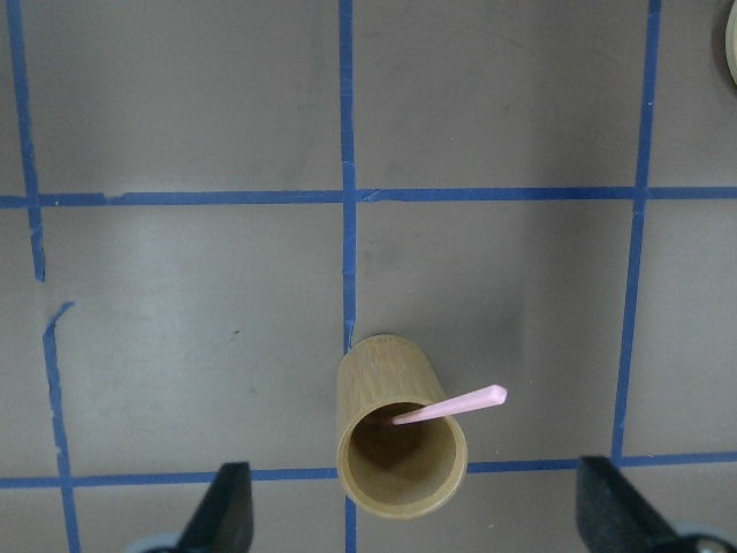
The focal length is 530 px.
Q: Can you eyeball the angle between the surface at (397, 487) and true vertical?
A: 0°
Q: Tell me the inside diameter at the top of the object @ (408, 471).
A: 3 in
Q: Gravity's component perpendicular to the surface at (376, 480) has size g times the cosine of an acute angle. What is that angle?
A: 90°
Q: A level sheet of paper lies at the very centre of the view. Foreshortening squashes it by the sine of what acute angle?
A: 78°
